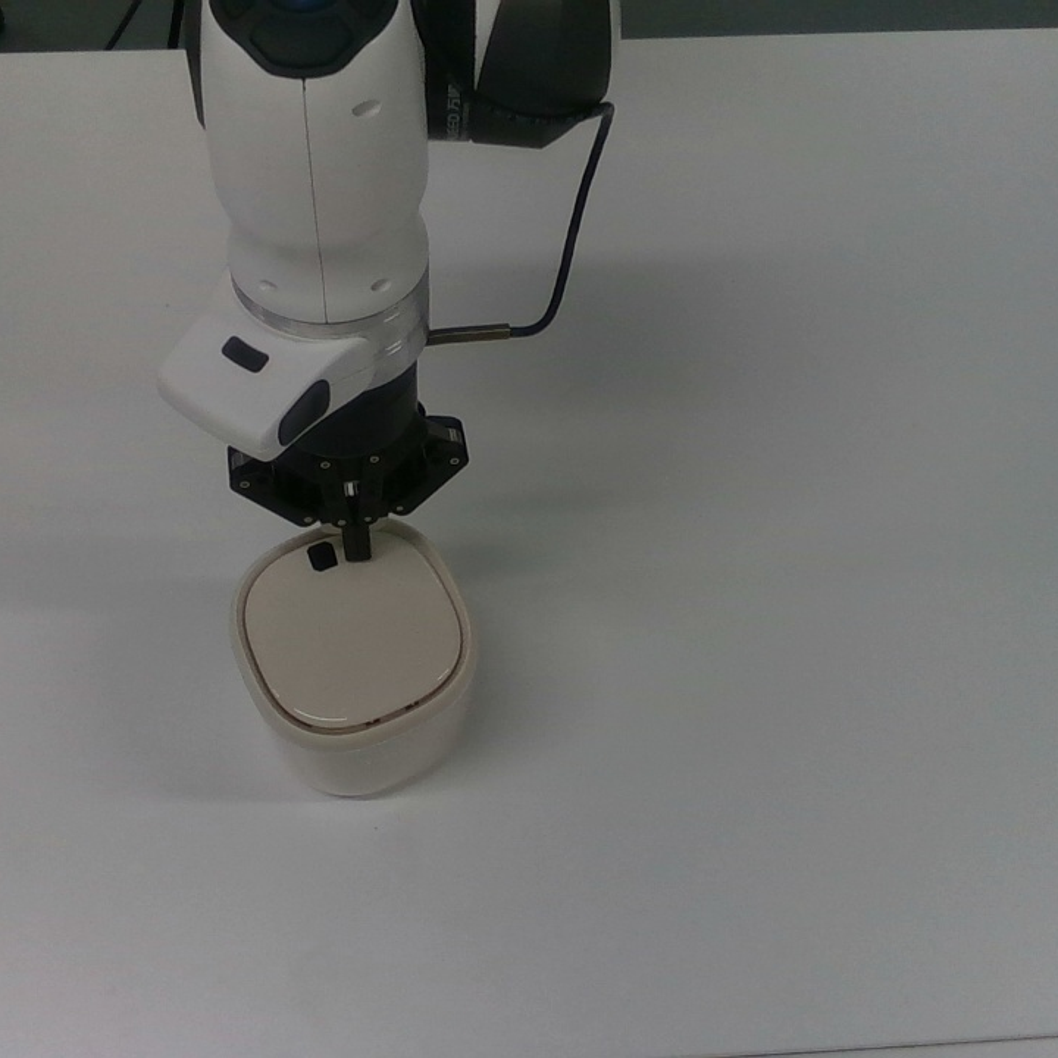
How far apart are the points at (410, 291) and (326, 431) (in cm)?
9.0
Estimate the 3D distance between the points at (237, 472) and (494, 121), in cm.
22.6
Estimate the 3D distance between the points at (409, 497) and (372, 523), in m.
0.030
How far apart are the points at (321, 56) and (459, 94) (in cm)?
11.1
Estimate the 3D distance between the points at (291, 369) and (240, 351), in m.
0.025
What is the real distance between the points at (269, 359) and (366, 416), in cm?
7.1
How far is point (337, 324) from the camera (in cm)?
55.1
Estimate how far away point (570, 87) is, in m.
0.556
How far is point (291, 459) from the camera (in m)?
0.672
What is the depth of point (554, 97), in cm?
55.7
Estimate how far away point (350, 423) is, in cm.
61.6
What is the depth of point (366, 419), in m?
0.617
